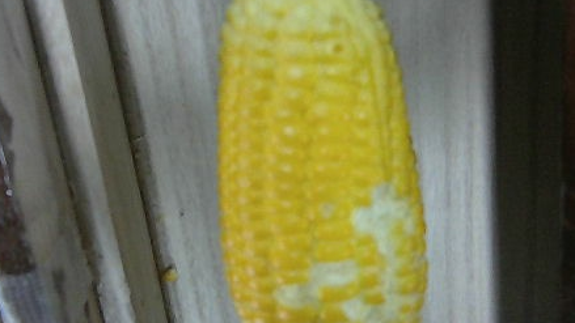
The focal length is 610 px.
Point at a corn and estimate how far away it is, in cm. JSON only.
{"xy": [321, 204], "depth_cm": 11.4}
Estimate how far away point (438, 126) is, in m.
0.21
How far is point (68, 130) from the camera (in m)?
0.15
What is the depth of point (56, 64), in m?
0.15
